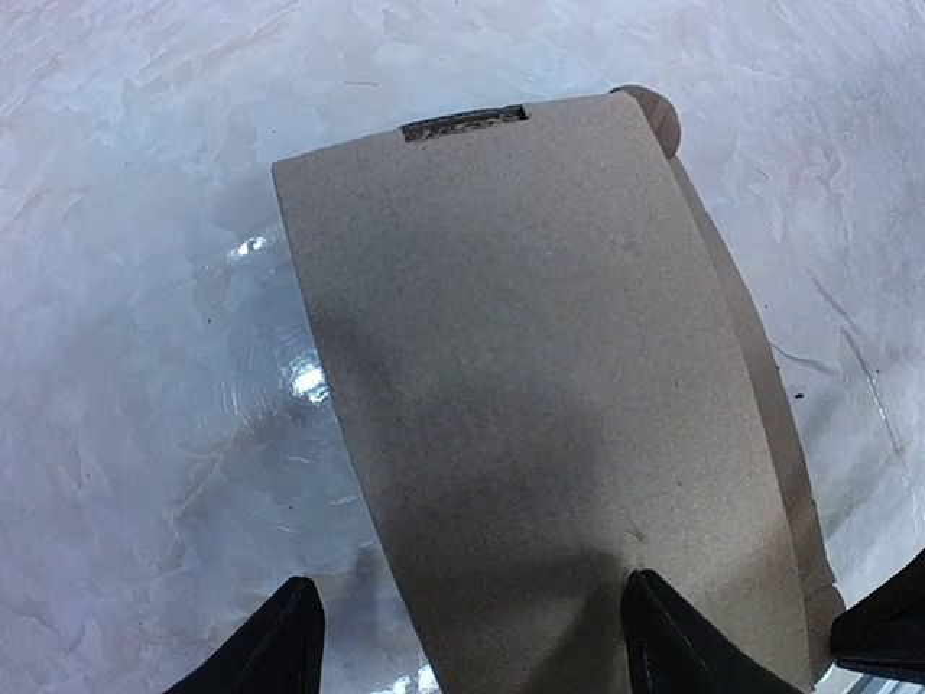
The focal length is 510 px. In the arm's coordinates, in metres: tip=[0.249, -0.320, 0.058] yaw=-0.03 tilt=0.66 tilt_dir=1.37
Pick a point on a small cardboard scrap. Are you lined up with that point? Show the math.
Small cardboard scrap: pixel (522, 318)
Going straight down, the gripper lands at: (465, 590)
Offset right in the image ≈ 0.014 m
Offset up in the image ≈ 0.060 m
Image right, in the arm's axes = (cos(yaw), sin(yaw)) = (cos(-0.03), sin(-0.03)) = (1.000, -0.030)
Image up, in the arm's axes = (-sin(yaw), cos(yaw)) = (0.030, 1.000)
Move = offset right × image right + offset up × image up = 0.014 × (1.000, -0.030) + 0.060 × (0.030, 1.000) = (0.016, 0.060) m
Target = tip + move = (0.249, -0.320) + (0.016, 0.060) = (0.265, -0.260) m
Length of the move = √(0.016² + 0.060²) = 0.062 m
Lined up (within 0.02 m)? 0.062 ≥ 0.02, so no
